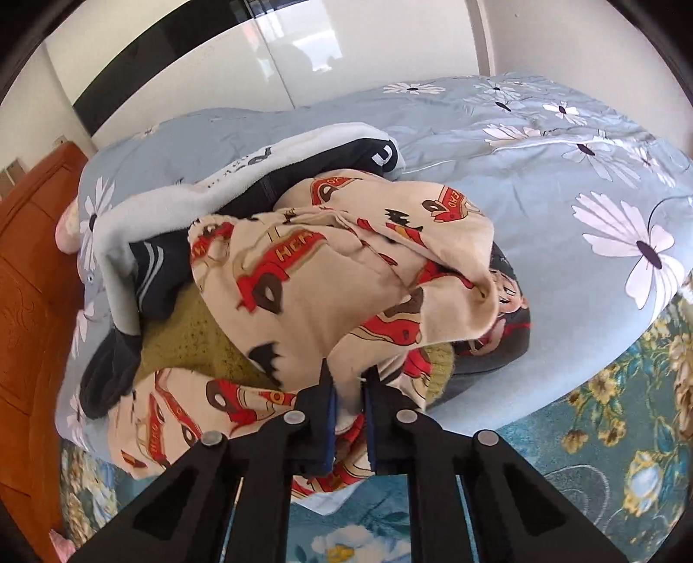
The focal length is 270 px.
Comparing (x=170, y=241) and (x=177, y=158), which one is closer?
(x=170, y=241)

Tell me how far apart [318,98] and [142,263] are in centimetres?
118.0

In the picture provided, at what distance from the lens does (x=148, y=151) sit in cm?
47.4

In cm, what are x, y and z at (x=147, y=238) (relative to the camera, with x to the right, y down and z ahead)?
(-21.0, -6.2, 21.9)

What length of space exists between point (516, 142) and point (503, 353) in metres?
0.40

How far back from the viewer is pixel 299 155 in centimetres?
24.5

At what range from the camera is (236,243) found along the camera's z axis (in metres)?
0.16

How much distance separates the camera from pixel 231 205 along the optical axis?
232 mm

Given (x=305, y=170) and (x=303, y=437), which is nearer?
(x=303, y=437)

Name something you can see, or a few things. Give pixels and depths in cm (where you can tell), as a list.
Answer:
- pale fleece (130, 217): 19.4 cm
- blue daisy quilt (563, 173)

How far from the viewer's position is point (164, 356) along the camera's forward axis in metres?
0.21

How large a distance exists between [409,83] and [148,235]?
104.5 centimetres

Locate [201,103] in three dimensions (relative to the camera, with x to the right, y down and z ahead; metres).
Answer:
(-0.683, -0.916, 0.867)

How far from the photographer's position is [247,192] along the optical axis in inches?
9.25

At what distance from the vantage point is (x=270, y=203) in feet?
0.83

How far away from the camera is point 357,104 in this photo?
69.5cm

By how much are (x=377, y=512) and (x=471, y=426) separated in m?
0.12

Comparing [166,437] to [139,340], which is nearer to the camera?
[166,437]
